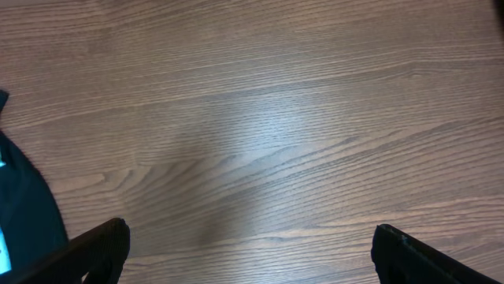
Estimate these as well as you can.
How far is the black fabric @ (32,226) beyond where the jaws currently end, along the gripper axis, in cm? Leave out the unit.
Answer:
18.7
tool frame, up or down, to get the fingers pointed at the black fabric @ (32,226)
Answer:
down
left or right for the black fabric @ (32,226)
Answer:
left
